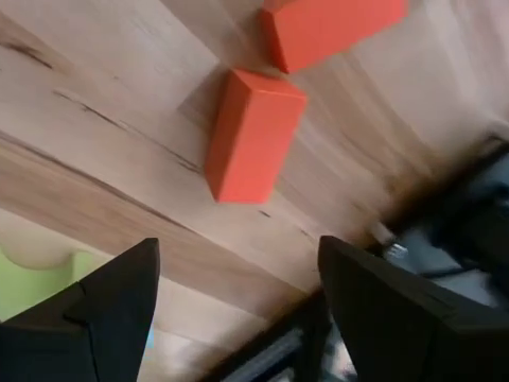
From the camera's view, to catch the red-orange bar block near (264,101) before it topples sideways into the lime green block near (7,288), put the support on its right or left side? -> left
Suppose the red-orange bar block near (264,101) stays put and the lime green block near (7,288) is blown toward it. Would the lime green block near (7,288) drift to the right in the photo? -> yes
